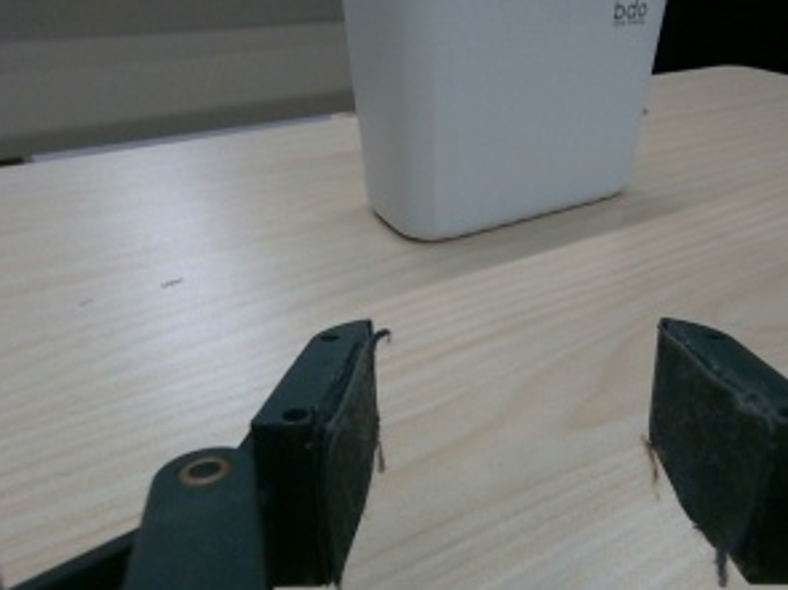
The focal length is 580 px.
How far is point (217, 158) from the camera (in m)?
0.374
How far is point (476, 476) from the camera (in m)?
0.162
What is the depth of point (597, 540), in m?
0.146
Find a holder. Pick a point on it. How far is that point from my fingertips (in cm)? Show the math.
Where the fingertips would meet: pixel (519, 359), depth ≈ 11.4 cm
Holder: pixel (498, 105), depth ≈ 24.9 cm
Ahead = object depth - fingertip depth = 24.9 - 11.4 = 13.5 cm
Right of the fingertips ≈ 0.2 cm
Down from the fingertips ≈ -10.0 cm
Distance = sqrt(ahead^2 + right^2 + down^2) = sqrt(13.5^2 + 0.2^2 + (-10.0)^2) = 16.8 cm
